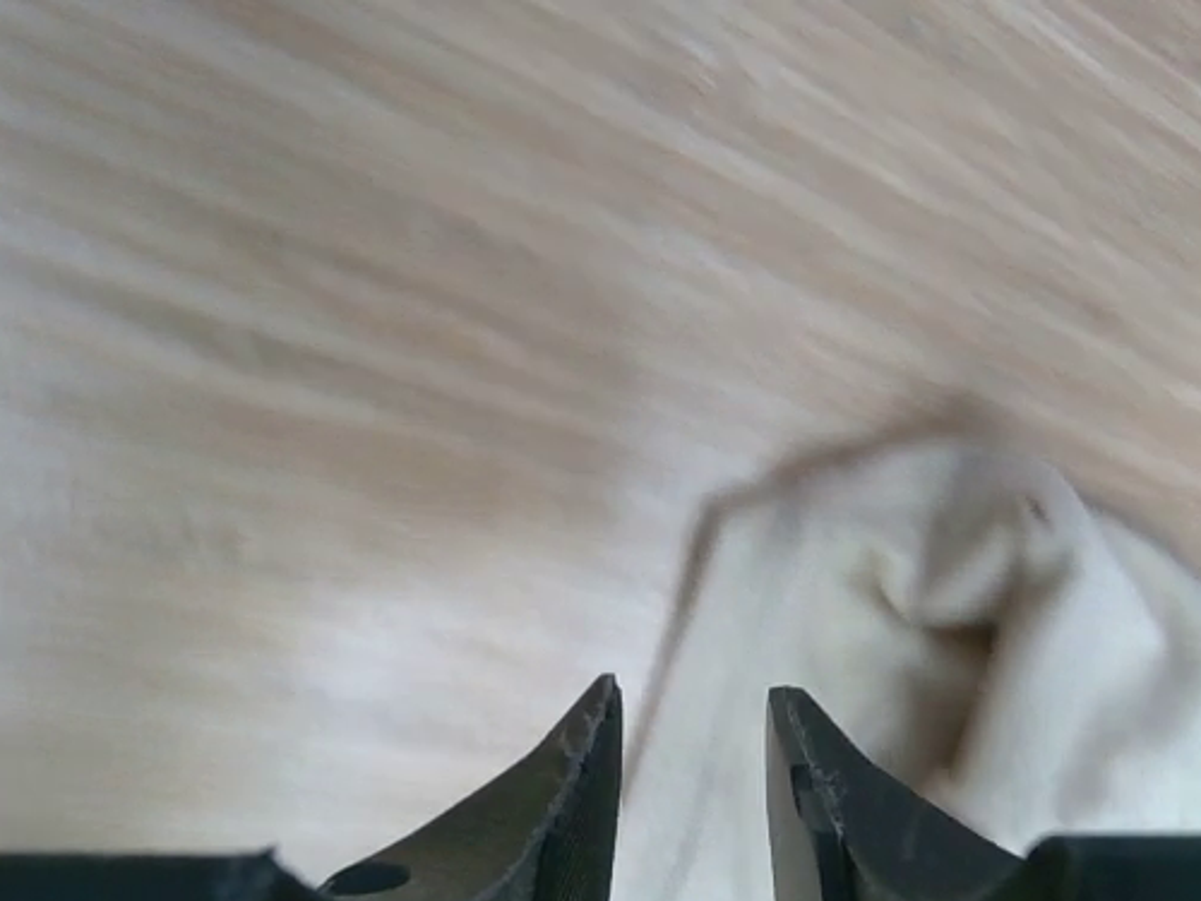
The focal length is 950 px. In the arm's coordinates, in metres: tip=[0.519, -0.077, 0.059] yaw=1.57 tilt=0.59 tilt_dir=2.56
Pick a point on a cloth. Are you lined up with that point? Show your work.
Cloth: pixel (1002, 642)
Where the gripper would land: (625, 593)
Offset right in the picture: about 0.074 m
Offset up in the picture: about -0.013 m
Picture right, in the arm's axes = (cos(yaw), sin(yaw)) = (cos(1.57), sin(1.57)) = (0.001, 1.000)
Picture up, in the arm's axes = (-sin(yaw), cos(yaw)) = (-1.000, 0.001)
Move = offset right * picture right + offset up * picture up = 0.074 * (0.001, 1.000) + (-0.013) * (-1.000, 0.001) = (0.013, 0.074) m
Goal = tip + move = (0.519, -0.077) + (0.013, 0.074) = (0.532, -0.003) m
Length of the move = sqrt(0.013^2 + 0.074^2) = 0.075 m
Lined up (within 0.02 m)? 0.075 >= 0.02, so no
